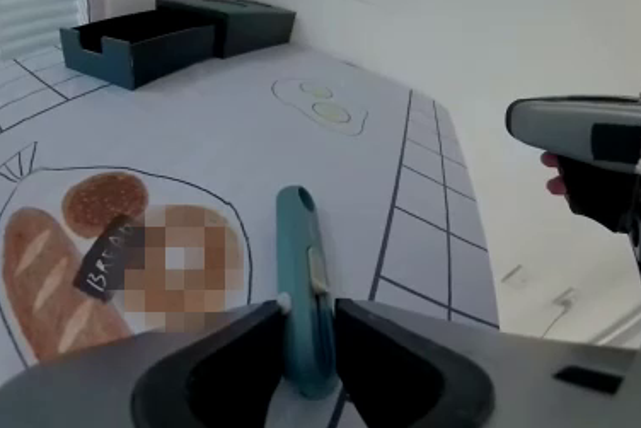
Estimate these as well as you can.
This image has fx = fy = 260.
* **the drawn bread bag at 77,260 distance from viewpoint:** 9.9 cm
* **the slim teal plastic utility knife at 295,249 real width:** 2.1 cm
